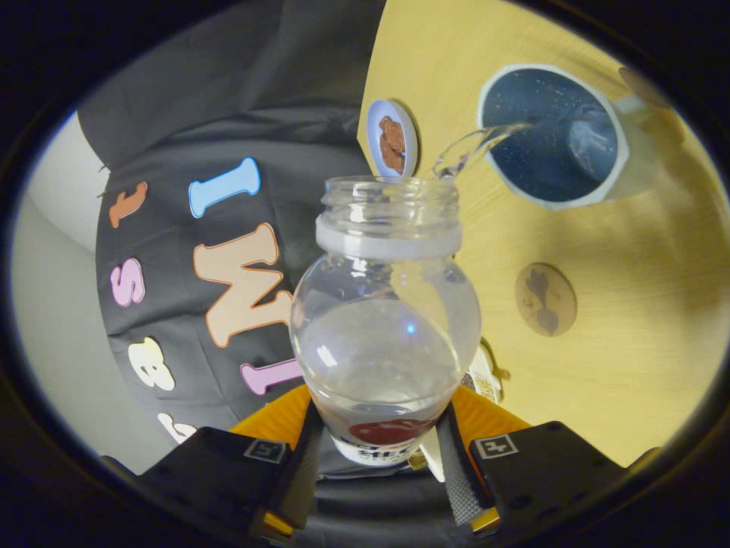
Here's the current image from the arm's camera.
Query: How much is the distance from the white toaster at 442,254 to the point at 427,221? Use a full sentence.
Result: There isn't a white toaster in this view.
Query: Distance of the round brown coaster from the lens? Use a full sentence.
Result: The camera is separated from the round brown coaster by 8.4 inches.
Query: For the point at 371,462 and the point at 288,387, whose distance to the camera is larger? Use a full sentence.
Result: Of the point at 371,462 and the point at 288,387, the one with the larger depth is the point at 288,387.
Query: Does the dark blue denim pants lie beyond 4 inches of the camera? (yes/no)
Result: I don't see the dark blue denim pants anywhere in the frame.
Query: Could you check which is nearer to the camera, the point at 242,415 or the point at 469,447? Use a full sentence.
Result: Depth-wise, of the point at 242,415 and the point at 469,447, the nearer is the point at 469,447.
